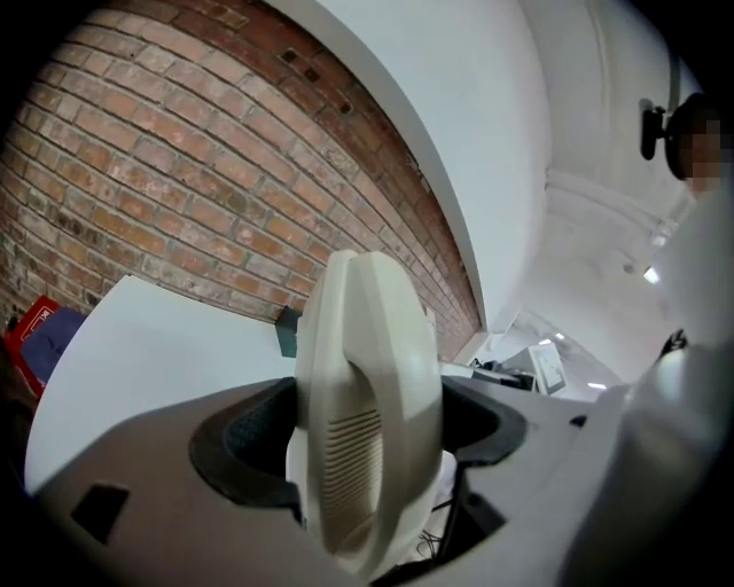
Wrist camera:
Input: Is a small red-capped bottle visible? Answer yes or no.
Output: No.
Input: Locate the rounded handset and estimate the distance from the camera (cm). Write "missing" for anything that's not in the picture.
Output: (368, 368), 8 cm
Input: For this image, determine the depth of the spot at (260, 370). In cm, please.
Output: Estimated at 35 cm.
